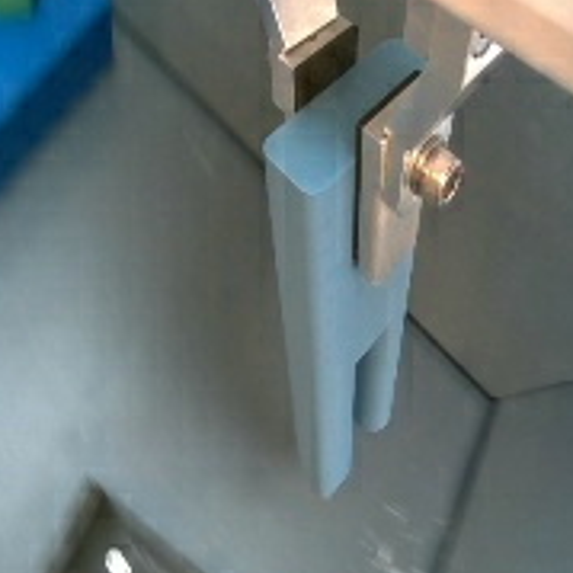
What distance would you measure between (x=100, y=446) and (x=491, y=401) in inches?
11.85

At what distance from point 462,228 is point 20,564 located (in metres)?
0.331

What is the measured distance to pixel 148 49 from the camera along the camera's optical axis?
1.285ft

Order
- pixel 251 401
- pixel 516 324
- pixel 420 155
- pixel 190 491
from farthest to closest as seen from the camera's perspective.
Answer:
1. pixel 516 324
2. pixel 251 401
3. pixel 190 491
4. pixel 420 155

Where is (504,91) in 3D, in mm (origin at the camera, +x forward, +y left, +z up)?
(336, -150, 101)

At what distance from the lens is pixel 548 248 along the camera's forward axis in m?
0.355

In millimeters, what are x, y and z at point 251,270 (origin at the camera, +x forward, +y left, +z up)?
(376, 26, 9)

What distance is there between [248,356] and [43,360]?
130mm

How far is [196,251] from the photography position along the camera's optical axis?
36.8 centimetres

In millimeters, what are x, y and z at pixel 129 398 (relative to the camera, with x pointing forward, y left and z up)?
(331, 101, -55)

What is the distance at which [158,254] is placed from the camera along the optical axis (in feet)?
1.182

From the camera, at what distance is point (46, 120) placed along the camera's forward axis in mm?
347

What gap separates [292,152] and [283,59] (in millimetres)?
19

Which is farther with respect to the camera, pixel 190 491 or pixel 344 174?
pixel 190 491

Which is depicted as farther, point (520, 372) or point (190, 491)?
point (520, 372)

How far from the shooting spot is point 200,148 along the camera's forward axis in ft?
1.276

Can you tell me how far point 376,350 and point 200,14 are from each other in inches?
10.04

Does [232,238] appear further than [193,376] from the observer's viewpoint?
Yes

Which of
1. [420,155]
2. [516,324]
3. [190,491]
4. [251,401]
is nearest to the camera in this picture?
[420,155]

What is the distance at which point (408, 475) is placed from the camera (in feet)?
1.215

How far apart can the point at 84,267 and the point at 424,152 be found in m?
0.282

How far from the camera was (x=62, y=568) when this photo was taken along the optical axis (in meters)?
0.263

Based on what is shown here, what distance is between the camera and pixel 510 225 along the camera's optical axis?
1.173 ft
